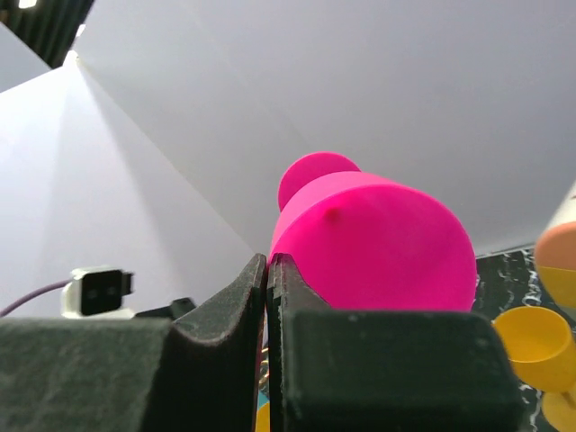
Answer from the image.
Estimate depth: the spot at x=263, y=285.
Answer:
10.7 centimetres
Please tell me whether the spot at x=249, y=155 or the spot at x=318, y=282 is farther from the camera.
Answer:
The spot at x=249, y=155
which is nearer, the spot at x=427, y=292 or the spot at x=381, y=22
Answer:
The spot at x=427, y=292
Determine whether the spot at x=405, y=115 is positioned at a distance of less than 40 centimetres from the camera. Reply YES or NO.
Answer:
NO
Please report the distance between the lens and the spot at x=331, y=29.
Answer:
65.6 centimetres
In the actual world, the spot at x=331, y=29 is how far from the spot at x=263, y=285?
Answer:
67.0 centimetres
